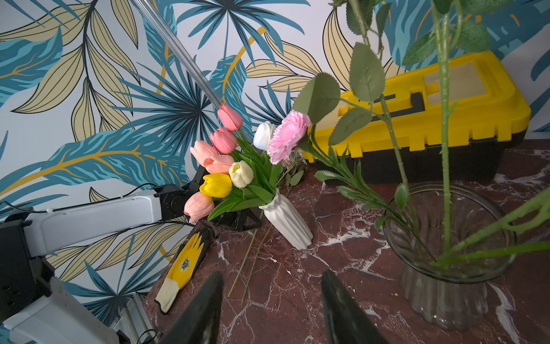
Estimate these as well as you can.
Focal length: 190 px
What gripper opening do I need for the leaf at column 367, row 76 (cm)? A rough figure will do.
Approximately 3 cm
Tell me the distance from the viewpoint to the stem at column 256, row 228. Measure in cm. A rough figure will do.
Approximately 58 cm
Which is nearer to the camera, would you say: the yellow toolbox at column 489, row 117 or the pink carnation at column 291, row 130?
The pink carnation
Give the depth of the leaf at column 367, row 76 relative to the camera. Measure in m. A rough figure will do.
Approximately 0.18 m
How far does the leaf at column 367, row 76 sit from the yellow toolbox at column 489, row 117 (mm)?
Approximately 258 mm
